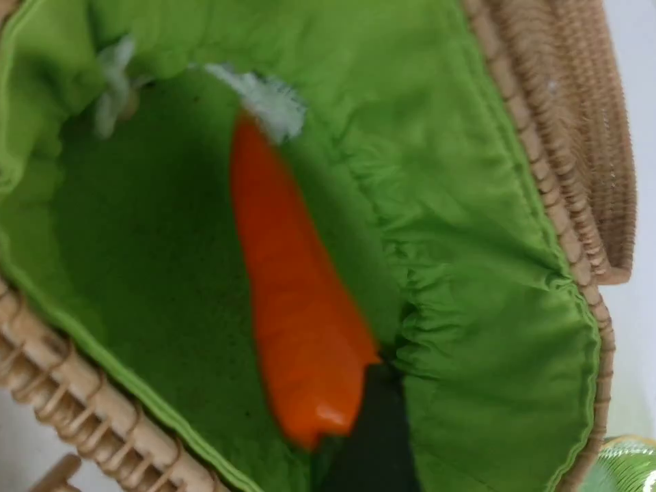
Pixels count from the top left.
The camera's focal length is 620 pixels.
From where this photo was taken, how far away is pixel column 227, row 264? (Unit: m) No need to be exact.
roughly 0.25 metres

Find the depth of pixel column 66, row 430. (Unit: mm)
roughly 133 millimetres

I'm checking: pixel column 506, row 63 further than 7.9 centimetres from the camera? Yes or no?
yes

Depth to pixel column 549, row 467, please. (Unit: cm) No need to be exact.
roughly 25 centimetres

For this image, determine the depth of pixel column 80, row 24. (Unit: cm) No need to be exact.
roughly 15 centimetres

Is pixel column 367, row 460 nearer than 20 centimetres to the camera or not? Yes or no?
yes

